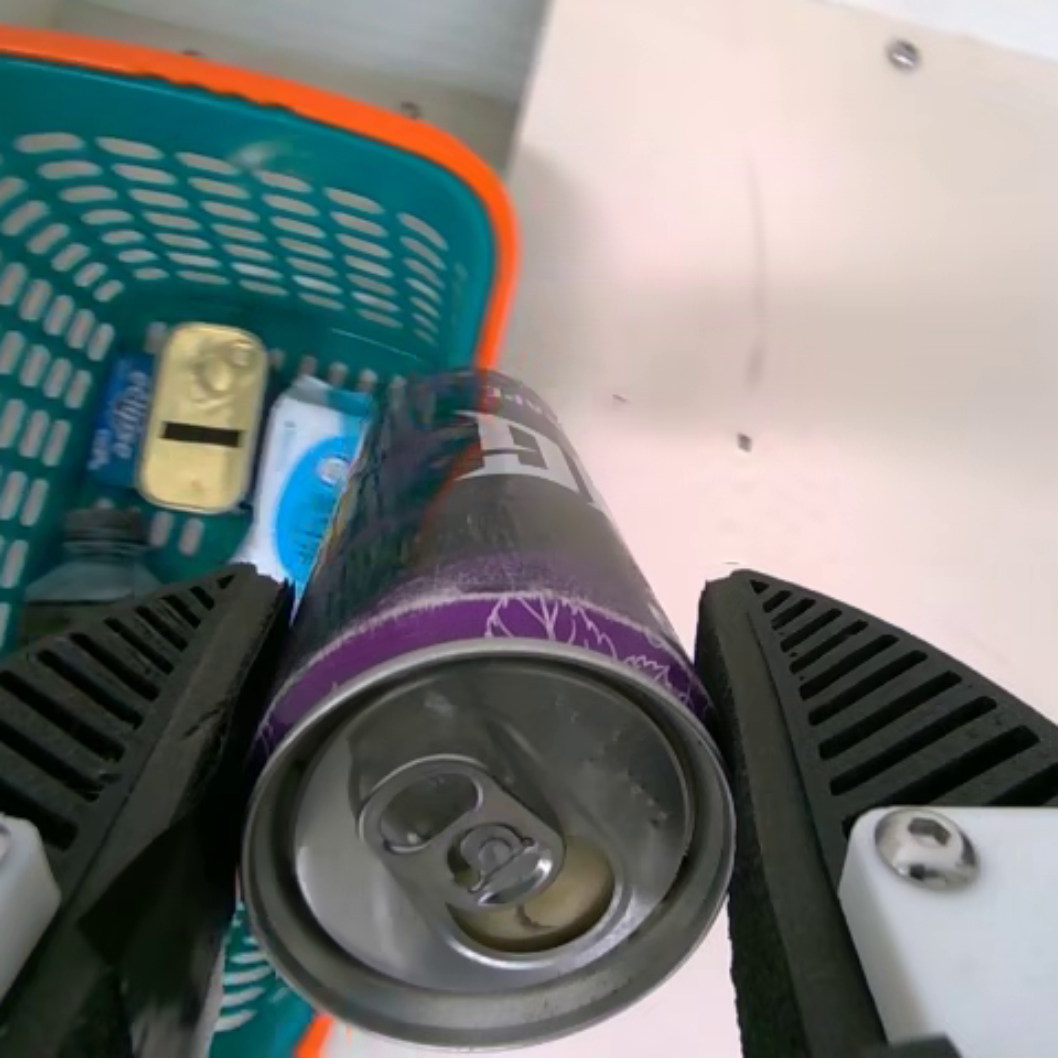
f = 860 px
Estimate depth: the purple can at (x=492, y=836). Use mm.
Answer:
93
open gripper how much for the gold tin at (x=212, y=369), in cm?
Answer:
5.8
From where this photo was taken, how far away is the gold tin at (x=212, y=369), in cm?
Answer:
45.6
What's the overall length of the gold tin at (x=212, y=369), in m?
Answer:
0.100
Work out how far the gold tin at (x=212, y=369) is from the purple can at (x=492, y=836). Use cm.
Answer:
41.9
